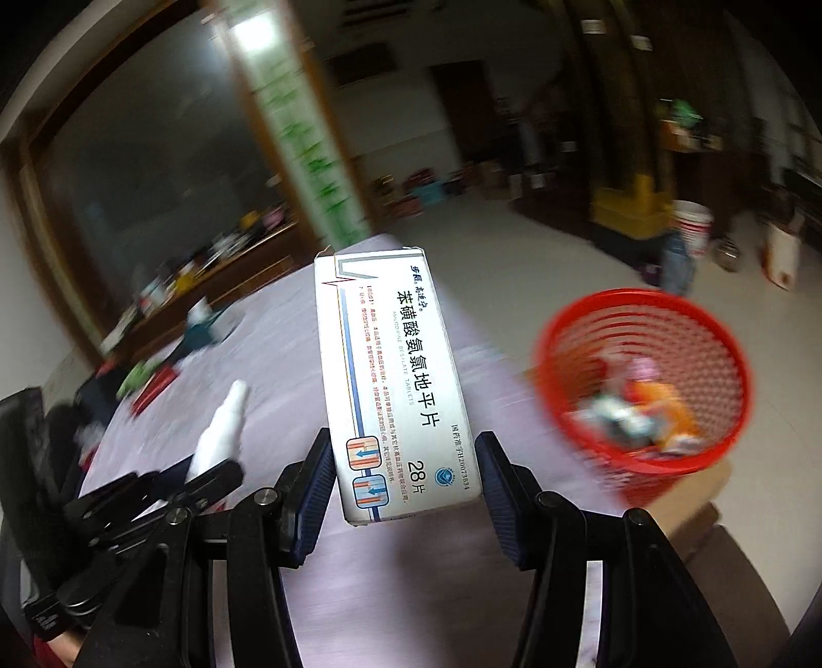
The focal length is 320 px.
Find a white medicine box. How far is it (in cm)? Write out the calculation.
Position in the image: (396, 381)
Edge pixels: (325, 394), (456, 370)
Span in the image = sqrt((456 - 325)^2 + (394 - 370)^2) = 133 px
Physical span ≈ 4.4 cm
Distance = focal length * physical span / span in the image = 320 * 4.4 / 133 = 10.6 cm
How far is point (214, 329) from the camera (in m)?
0.59
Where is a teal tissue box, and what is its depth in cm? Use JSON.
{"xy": [203, 329], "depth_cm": 59.2}
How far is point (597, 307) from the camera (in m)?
0.27
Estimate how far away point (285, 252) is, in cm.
111.0
